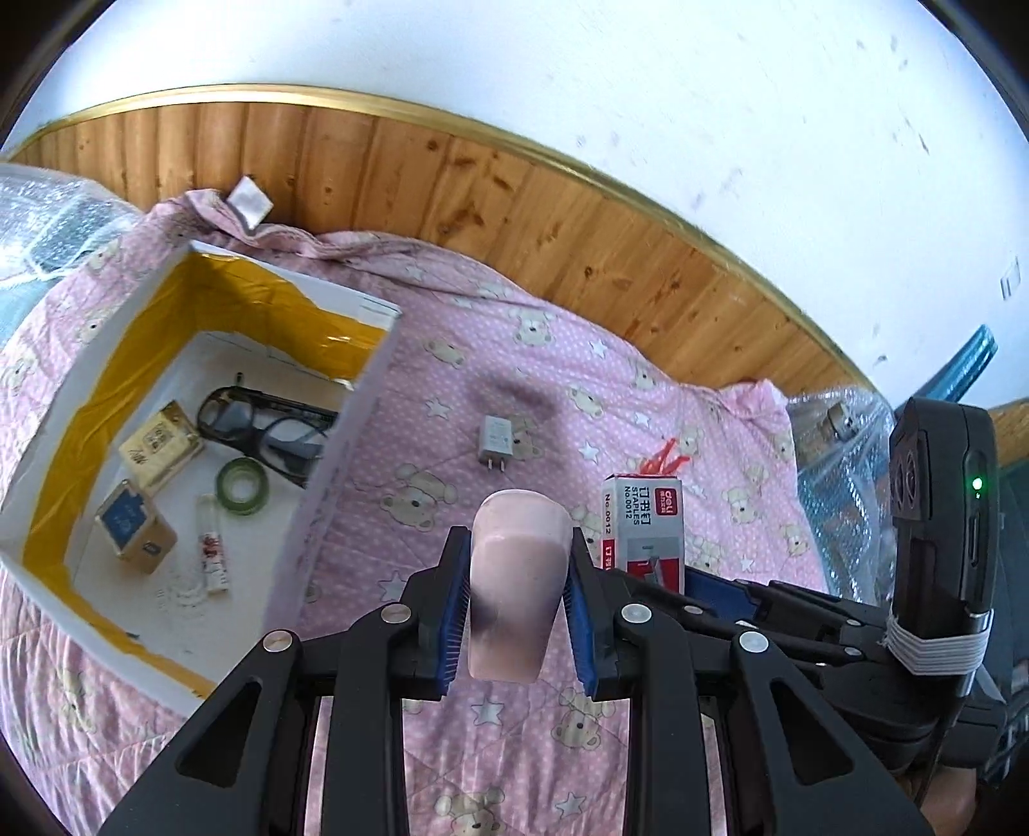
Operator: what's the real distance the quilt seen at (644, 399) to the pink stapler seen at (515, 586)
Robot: 0.500 metres.
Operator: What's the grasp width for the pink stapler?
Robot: 0.024 metres.
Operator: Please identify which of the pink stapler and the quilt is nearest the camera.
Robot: The pink stapler.
